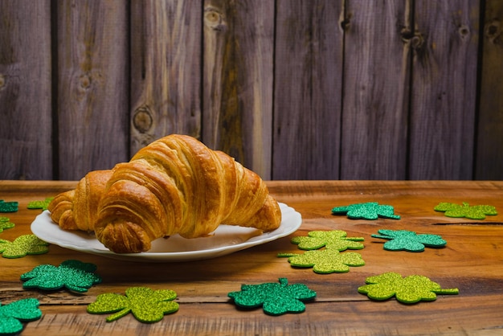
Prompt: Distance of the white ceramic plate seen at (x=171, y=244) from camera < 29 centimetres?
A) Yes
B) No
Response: B

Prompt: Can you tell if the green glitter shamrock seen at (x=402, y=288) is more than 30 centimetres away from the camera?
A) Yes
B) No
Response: A

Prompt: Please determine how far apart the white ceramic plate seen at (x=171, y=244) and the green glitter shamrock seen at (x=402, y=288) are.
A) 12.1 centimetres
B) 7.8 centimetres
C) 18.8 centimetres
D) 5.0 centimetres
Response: C

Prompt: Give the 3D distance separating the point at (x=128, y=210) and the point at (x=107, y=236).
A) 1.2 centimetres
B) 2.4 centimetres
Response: B

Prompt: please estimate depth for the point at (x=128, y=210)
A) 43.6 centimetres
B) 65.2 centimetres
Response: B

